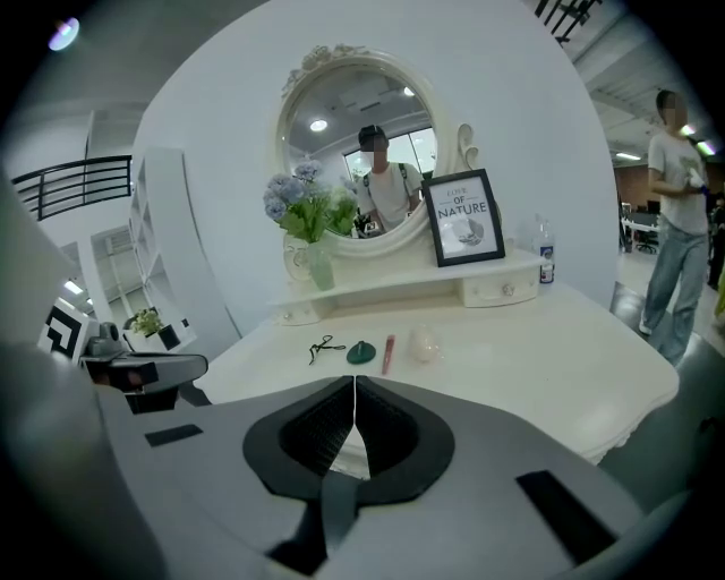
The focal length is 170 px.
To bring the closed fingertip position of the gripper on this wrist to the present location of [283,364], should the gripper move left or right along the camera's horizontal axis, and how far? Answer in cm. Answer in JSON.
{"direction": "left", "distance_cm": 16.0}

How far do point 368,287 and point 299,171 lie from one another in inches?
11.71

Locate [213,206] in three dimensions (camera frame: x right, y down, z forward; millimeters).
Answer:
(-731, -429, 641)

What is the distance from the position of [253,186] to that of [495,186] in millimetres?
795

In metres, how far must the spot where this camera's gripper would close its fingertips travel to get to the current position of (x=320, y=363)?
0.236

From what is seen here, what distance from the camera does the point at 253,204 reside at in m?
0.573

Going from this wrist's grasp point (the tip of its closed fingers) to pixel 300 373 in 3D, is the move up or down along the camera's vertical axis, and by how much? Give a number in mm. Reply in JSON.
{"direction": "down", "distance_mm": 99}

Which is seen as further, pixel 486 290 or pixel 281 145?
pixel 281 145

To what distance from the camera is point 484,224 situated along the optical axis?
31.5cm

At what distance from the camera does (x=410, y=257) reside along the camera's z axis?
45.2 cm

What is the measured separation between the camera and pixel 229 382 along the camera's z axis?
1.007ft

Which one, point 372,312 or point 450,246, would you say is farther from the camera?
point 372,312

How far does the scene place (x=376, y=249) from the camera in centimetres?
45.9

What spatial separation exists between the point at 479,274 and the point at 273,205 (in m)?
0.427

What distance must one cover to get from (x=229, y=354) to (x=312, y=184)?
0.537 metres

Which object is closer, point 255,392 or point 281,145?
point 255,392

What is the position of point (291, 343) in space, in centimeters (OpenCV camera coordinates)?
(-17.8, 13.1, 41.4)

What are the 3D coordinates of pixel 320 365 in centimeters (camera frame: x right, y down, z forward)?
(-7.8, 13.8, 30.7)

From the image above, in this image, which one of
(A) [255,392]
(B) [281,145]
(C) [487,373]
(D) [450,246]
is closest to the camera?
(C) [487,373]

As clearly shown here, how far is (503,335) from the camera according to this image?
233mm

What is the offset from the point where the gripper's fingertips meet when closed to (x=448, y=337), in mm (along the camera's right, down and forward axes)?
(163, 26, 176)

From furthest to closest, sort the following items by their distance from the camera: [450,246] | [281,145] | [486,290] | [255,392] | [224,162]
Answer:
[224,162] → [281,145] → [450,246] → [486,290] → [255,392]

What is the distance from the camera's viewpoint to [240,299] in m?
0.825

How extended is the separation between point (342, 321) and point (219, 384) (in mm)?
351

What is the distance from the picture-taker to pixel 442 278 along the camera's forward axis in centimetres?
33.2

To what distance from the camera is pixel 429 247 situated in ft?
1.401

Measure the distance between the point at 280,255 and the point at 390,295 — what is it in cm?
45.4
